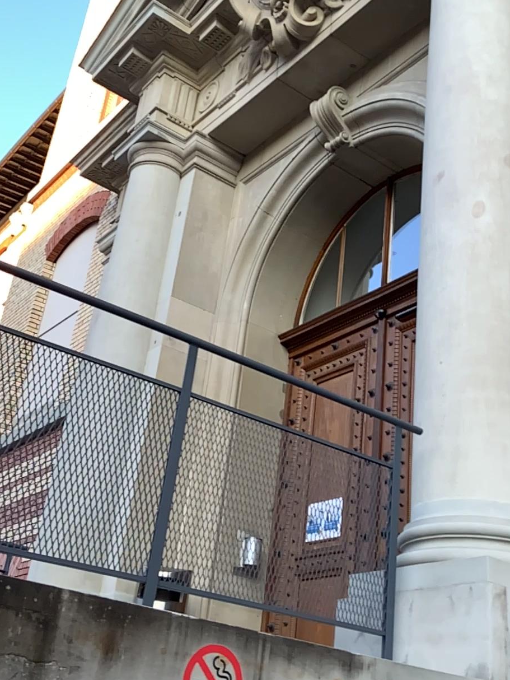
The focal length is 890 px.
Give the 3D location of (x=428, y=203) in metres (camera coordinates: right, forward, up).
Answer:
(0.91, 4.57, 0.71)

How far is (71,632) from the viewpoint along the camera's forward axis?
2348mm

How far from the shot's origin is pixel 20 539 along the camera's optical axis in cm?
277

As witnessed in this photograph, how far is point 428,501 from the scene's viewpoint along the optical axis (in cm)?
386

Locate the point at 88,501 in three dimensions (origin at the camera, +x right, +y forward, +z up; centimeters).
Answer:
(-53, 294, -52)

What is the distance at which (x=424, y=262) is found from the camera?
4.44 m

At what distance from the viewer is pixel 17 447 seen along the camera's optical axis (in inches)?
112

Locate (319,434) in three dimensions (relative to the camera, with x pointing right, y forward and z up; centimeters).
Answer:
(26, 361, -38)

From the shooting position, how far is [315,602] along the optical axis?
134 inches

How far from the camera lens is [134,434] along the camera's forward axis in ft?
10.2

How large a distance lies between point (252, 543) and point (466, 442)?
3.83 feet

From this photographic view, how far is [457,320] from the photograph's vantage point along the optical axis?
4190 millimetres

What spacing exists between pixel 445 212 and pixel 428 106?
0.71 metres

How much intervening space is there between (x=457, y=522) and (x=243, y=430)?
1064 mm

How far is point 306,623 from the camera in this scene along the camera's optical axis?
332 centimetres
